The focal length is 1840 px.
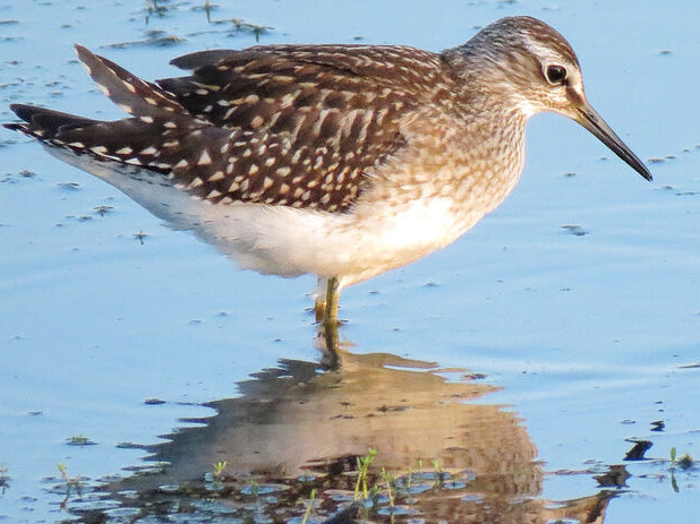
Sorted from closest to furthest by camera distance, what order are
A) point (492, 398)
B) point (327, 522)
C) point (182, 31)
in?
point (327, 522) → point (492, 398) → point (182, 31)

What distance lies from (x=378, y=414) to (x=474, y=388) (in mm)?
432

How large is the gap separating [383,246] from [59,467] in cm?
212

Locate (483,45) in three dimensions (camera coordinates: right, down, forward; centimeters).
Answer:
(66, -107, 911)

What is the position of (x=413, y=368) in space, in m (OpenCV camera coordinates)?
(0.28, 0.47, 8.11)

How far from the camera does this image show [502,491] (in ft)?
22.5

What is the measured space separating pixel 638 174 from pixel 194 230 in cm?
262

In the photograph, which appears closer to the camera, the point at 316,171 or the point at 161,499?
the point at 161,499

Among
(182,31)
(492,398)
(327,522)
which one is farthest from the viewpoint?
(182,31)

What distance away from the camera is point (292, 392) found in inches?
314

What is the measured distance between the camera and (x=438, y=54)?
914 cm

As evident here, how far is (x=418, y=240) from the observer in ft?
27.7

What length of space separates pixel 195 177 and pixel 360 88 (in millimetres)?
882

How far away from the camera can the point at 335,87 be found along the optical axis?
8.49 metres

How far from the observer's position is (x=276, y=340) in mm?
8543

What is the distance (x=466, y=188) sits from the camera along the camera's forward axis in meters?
8.59

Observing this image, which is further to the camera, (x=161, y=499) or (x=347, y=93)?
(x=347, y=93)

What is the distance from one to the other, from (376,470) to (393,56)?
97.8 inches

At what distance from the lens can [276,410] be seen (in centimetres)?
777

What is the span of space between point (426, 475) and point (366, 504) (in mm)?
415

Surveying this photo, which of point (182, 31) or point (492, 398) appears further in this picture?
point (182, 31)

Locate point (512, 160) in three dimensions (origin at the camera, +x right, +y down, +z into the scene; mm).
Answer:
(788, -494, 8905)

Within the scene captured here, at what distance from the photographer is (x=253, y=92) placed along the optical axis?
8.47m
